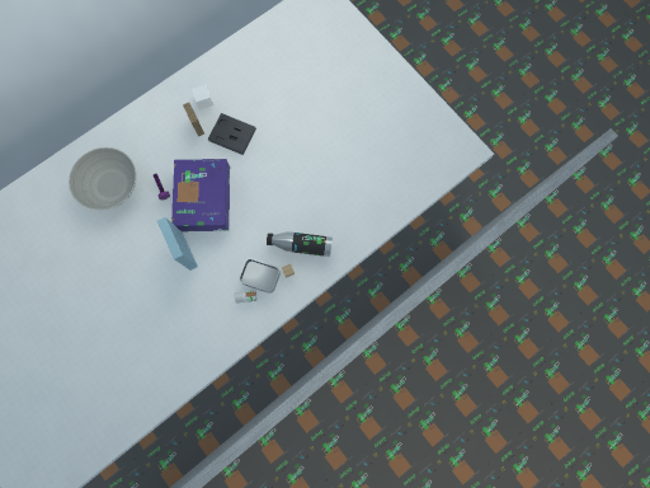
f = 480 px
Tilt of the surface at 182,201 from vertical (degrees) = 90
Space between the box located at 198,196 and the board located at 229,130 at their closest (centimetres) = 4.3
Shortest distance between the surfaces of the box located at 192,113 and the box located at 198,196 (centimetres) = 8.7
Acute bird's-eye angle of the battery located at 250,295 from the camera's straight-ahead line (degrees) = 79
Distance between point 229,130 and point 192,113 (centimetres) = 10.3
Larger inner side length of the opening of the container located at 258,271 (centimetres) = 8.3
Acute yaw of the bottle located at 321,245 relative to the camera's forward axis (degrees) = 87
